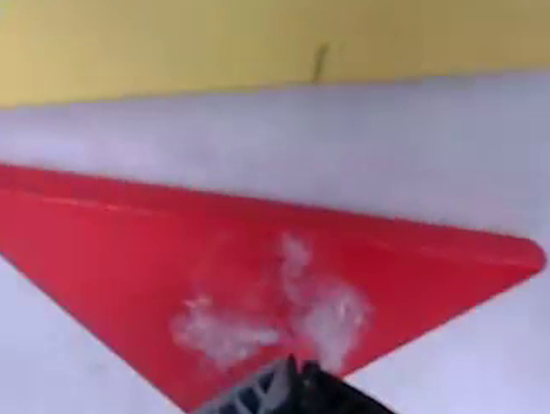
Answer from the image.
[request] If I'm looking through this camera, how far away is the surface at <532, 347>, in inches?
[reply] 5.5
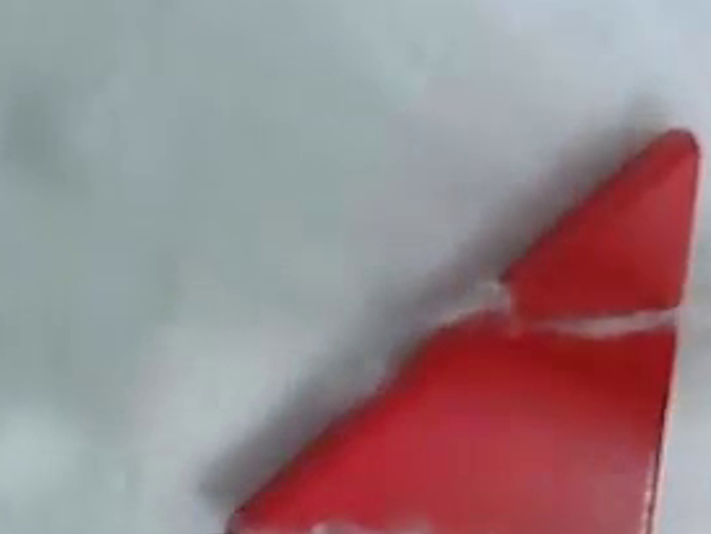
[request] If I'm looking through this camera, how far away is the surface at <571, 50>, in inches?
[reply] 5.4
